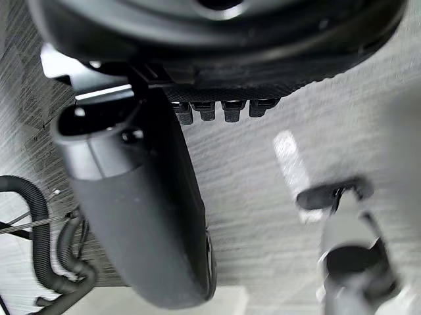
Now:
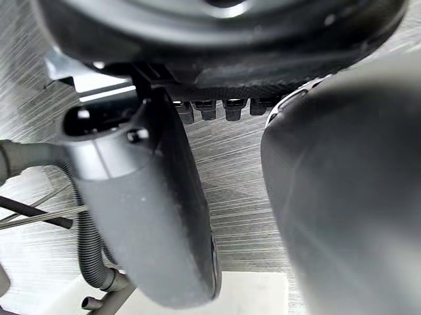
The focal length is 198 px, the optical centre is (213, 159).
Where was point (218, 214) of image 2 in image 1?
hidden
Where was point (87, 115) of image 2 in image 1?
on the gripper
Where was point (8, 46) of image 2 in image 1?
[16, 94]
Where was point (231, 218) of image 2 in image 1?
hidden
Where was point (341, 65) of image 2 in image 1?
on the gripper
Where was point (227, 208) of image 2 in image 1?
hidden
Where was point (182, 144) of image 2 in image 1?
on the gripper
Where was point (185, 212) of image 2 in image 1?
on the gripper
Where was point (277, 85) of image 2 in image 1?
on the gripper
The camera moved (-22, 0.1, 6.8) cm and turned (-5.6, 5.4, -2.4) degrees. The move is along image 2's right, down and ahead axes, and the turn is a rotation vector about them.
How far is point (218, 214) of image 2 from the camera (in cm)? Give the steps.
In image 1: hidden, so can't triangulate
Estimated depth ≈ 75.0 cm
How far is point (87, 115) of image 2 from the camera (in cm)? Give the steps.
In image 1: it moves with the camera, so can't triangulate
Estimated depth ≈ 5.3 cm
